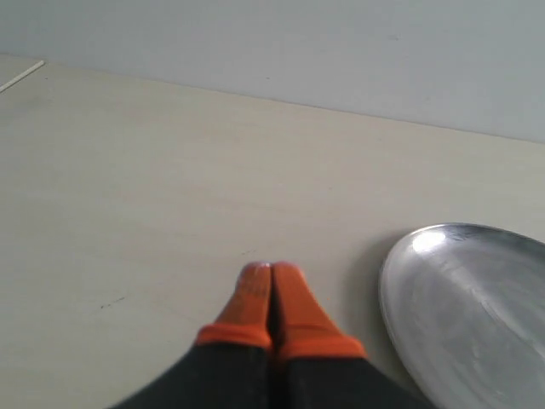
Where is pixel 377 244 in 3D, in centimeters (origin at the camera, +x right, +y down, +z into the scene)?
(10.6, 5.8, 41.6)

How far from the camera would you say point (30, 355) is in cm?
27.4

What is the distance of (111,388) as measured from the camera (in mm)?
265

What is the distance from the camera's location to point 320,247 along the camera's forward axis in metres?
0.400

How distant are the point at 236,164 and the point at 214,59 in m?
0.219

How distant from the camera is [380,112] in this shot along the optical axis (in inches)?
26.31

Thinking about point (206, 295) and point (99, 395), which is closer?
point (99, 395)

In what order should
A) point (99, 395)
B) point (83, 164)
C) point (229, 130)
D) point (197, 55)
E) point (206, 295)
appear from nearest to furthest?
point (99, 395) < point (206, 295) < point (83, 164) < point (229, 130) < point (197, 55)

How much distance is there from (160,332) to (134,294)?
0.136ft

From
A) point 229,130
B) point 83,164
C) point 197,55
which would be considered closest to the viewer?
point 83,164

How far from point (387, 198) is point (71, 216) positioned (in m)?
0.332

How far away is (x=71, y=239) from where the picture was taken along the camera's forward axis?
361 millimetres

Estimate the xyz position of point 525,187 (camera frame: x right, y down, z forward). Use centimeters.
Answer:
(33.4, 0.2, 55.5)

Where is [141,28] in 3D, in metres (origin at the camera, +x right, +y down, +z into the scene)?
(-0.188, -0.228, 0.613)

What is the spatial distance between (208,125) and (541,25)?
1.566ft

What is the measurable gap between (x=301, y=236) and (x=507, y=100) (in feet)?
1.458

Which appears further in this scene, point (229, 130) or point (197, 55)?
point (197, 55)

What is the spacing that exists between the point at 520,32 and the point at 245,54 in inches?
15.25

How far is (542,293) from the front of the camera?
1.286 ft

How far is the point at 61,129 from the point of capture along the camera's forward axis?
0.501 m

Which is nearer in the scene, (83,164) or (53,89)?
(83,164)

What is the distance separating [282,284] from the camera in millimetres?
103

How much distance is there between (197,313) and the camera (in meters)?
0.319
